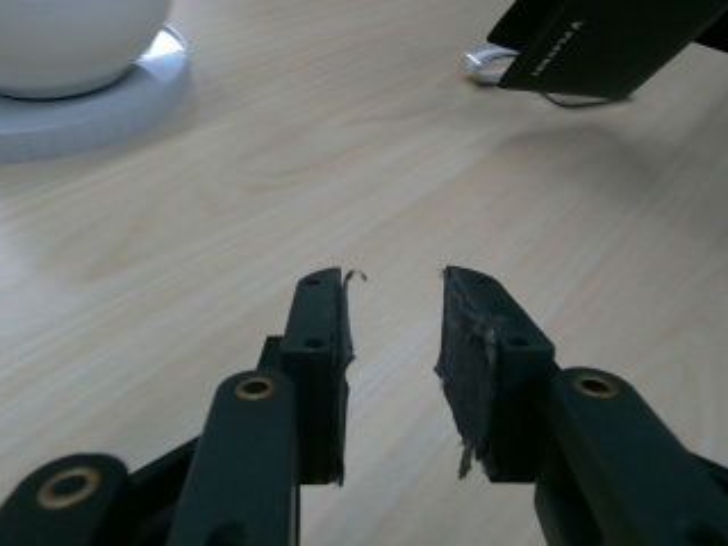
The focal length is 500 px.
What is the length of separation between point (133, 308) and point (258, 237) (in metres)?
0.058

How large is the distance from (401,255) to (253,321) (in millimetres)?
70

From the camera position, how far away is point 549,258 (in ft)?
0.729

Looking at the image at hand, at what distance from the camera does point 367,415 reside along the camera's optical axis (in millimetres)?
158

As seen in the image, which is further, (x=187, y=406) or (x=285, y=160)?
(x=285, y=160)

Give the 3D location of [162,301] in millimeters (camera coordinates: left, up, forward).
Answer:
(74, -10, 180)

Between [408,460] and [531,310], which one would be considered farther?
[531,310]

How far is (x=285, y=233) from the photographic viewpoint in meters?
0.214

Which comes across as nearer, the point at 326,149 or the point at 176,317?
the point at 176,317

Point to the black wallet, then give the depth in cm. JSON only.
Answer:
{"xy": [610, 44], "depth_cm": 25.6}

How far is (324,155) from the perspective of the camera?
258mm

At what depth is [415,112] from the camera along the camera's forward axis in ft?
0.998

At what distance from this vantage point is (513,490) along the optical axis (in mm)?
146

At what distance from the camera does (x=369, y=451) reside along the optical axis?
0.490 ft

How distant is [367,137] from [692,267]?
0.174m

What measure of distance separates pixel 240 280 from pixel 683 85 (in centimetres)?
37.9

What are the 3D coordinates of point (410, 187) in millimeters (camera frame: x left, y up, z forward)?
(-23, 43, 248)

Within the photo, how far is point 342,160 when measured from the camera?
0.847 feet
